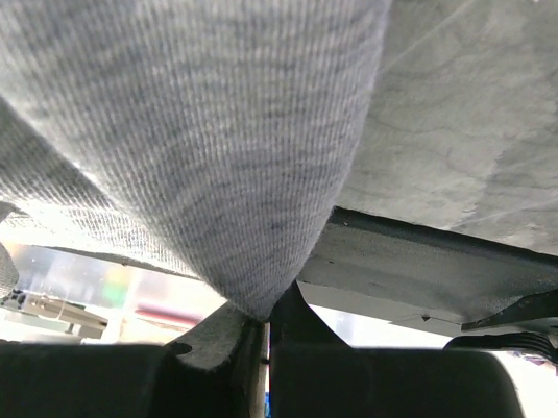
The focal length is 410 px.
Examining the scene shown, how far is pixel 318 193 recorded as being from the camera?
0.256 ft

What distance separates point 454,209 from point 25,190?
9.3cm

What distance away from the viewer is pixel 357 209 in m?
0.109

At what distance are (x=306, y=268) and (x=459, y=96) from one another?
109 millimetres

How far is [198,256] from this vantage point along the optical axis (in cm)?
8.6

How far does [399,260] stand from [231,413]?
93 mm

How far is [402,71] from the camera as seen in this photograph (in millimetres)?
61

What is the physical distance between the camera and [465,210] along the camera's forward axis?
0.316ft

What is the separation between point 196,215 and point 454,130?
0.049 metres

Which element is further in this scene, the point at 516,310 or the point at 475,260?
the point at 516,310

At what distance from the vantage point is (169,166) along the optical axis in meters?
0.069

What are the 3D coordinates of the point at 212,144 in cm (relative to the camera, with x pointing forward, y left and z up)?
(6.7, 1.1, 1.0)

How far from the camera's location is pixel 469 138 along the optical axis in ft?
0.235

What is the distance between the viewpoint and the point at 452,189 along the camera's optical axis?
8.9cm

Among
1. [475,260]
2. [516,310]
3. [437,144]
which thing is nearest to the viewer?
[437,144]

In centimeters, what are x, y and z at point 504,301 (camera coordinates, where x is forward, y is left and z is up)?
(15.4, -8.7, -3.6)

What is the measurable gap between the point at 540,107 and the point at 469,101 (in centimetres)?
1.0

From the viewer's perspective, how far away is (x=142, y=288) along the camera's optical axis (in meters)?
0.300

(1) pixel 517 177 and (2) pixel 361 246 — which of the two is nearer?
(1) pixel 517 177

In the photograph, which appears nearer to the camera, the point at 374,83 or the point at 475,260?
the point at 374,83

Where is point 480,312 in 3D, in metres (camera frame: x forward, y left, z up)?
(0.170, -0.085, -0.044)

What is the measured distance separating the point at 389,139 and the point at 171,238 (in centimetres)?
4.6

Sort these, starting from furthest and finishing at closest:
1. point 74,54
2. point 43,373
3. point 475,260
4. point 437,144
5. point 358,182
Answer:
point 475,260
point 358,182
point 437,144
point 74,54
point 43,373
